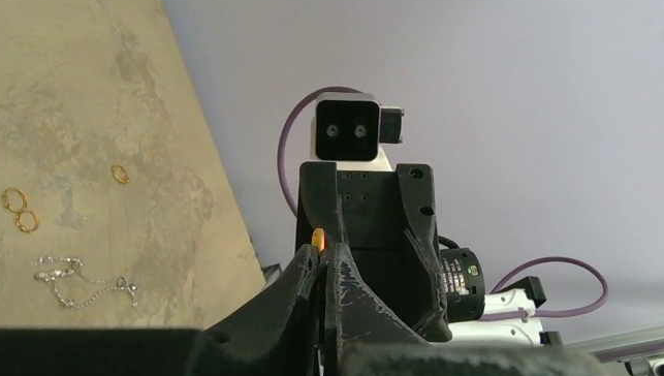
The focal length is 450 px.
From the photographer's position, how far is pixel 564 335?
0.809 metres

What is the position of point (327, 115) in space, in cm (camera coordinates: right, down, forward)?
(-0.2, -4.6, 28.3)

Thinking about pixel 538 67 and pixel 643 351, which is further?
pixel 643 351

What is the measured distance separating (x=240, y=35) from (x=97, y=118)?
0.334 metres

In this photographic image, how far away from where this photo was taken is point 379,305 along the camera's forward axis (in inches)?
3.64

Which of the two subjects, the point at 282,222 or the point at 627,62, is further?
the point at 282,222

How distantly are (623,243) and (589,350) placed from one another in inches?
8.13

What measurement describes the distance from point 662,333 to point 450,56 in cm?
61.1

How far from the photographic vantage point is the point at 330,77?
0.763 m

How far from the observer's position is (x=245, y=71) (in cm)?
78.9

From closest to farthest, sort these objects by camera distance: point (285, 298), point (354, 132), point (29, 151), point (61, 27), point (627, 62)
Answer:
point (285, 298) → point (354, 132) → point (29, 151) → point (61, 27) → point (627, 62)

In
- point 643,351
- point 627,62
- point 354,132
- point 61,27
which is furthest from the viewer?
point 643,351

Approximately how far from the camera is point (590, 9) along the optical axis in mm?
657

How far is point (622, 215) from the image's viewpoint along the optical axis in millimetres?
728

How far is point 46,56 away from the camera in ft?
1.552

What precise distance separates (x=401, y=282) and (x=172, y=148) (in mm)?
512

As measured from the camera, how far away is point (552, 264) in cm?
77.7

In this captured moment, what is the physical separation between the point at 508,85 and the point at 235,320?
722mm

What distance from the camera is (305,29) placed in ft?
2.460

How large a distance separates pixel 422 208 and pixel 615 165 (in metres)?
0.637

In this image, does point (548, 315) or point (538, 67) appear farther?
point (548, 315)

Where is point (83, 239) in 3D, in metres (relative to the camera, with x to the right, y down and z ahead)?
(-0.250, 0.051, 0.456)

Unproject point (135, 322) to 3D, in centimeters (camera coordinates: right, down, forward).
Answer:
(-21.4, 14.7, 49.5)
